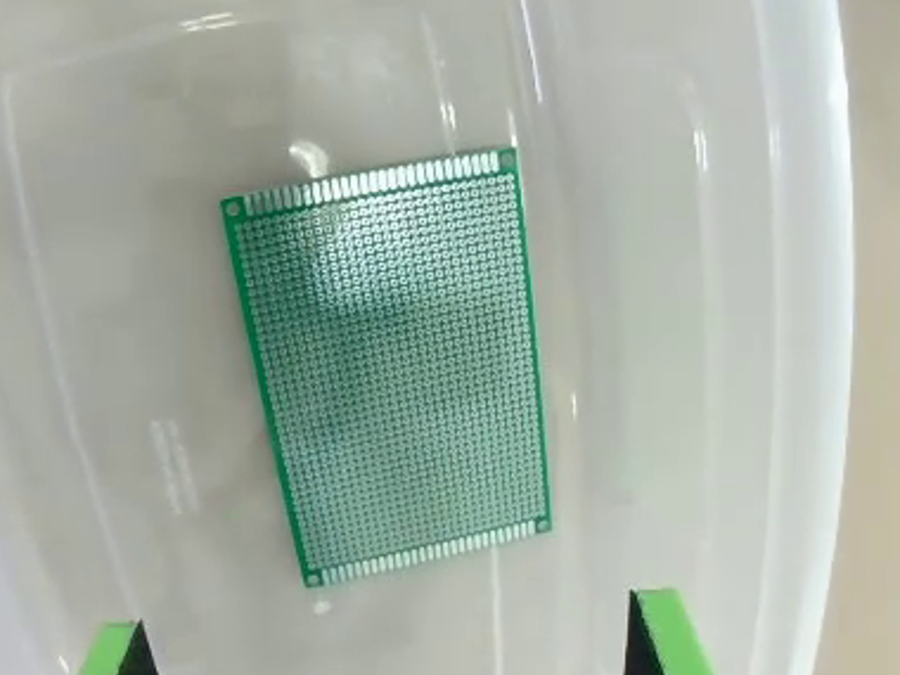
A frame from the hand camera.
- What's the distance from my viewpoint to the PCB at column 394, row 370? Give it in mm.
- ~242 mm
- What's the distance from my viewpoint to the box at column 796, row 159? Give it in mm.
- ~140 mm
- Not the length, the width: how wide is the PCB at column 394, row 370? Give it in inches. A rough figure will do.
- ~3 in
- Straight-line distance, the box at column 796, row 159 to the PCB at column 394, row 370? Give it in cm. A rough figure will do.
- ~13 cm
